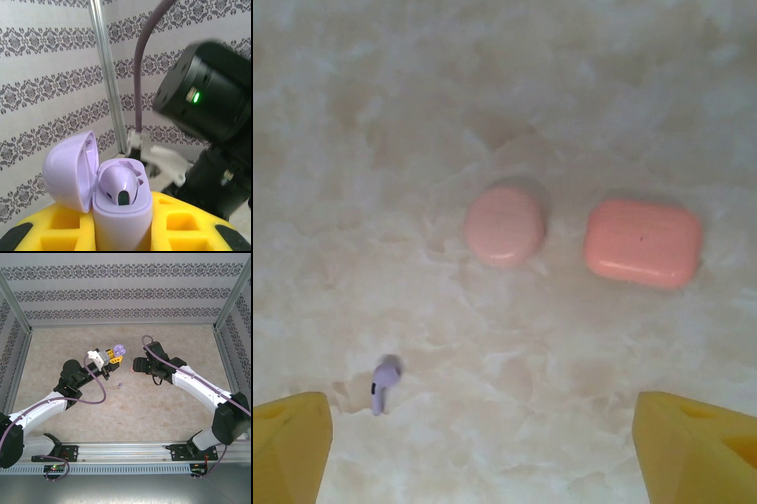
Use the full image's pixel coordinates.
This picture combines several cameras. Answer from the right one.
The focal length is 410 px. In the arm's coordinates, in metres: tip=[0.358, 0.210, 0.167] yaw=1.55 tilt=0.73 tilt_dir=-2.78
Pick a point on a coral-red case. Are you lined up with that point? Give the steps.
Coral-red case: pixel (642, 241)
Spot straight below the gripper: (566, 371)
Error right in the picture ~ 0.047 m
Error up in the picture ~ 0.067 m
Picture right, in the arm's axes = (cos(yaw), sin(yaw)) = (cos(1.55), sin(1.55)) = (0.021, 1.000)
Picture up, in the arm's axes = (-sin(yaw), cos(yaw)) = (-1.000, 0.021)
Move = error right * picture right + error up * picture up = 0.047 * (0.021, 1.000) + 0.067 * (-1.000, 0.021) = (-0.066, 0.048) m
New position = tip + move = (0.358, 0.210) + (-0.066, 0.048) = (0.292, 0.258) m
Length of the move = sqrt((-0.066)**2 + 0.048**2) = 0.082 m
Lined up (within 0.02 m)? 0.082 >= 0.02, so no
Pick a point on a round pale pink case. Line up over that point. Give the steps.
Round pale pink case: pixel (503, 224)
Spot straight below the gripper: (566, 371)
Error right in the picture ~ -0.030 m
Error up in the picture ~ 0.084 m
Picture right, in the arm's axes = (cos(yaw), sin(yaw)) = (cos(1.55), sin(1.55)) = (0.021, 1.000)
Picture up, in the arm's axes = (-sin(yaw), cos(yaw)) = (-1.000, 0.021)
Move = error right * picture right + error up * picture up = -0.030 * (0.021, 1.000) + 0.084 * (-1.000, 0.021) = (-0.085, -0.028) m
New position = tip + move = (0.358, 0.210) + (-0.085, -0.028) = (0.273, 0.182) m
Length of the move = sqrt((-0.085)**2 + (-0.028)**2) = 0.089 m
Lined up already (within 0.02 m)? 0.089 >= 0.02, so no
